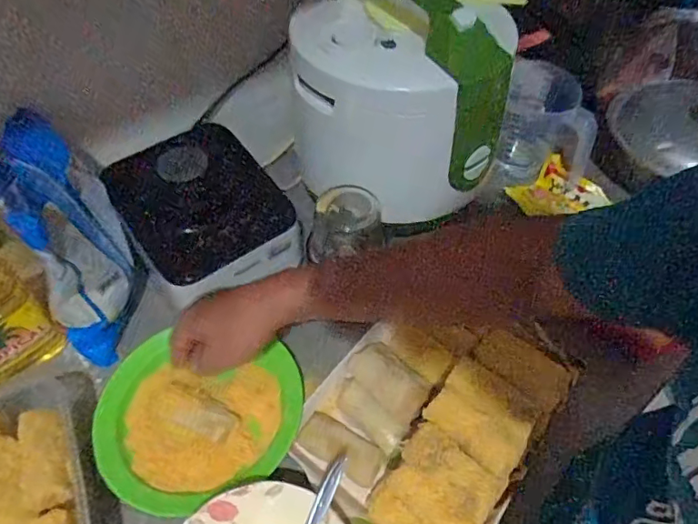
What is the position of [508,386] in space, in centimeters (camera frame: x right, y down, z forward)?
(15.5, 12.0, 48.7)

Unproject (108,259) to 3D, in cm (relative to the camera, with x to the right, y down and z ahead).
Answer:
(-25.8, -0.3, 55.4)

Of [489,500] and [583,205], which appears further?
[583,205]

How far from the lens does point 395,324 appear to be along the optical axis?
57.4 cm

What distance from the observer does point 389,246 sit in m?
0.563

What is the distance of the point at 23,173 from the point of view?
0.460 metres

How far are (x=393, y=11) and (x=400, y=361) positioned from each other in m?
0.381

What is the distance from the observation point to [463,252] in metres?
0.549

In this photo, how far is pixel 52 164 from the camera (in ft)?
1.629

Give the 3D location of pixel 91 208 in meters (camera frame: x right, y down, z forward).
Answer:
(-0.270, -0.056, 0.541)

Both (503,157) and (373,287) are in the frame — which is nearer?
(373,287)

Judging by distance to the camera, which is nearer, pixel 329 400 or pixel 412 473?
pixel 412 473

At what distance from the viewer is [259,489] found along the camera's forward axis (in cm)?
45.9

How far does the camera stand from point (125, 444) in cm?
51.3

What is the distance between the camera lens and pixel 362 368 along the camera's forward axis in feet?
1.782

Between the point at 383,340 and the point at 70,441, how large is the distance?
31.9 centimetres

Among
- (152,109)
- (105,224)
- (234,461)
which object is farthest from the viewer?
(152,109)

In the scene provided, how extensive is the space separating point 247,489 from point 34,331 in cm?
28.9

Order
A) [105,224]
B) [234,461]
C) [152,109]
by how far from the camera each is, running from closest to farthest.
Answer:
[234,461] < [105,224] < [152,109]

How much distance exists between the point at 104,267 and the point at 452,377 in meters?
0.378

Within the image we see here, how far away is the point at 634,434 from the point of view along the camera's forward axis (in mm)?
406

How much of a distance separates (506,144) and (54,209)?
1.887ft
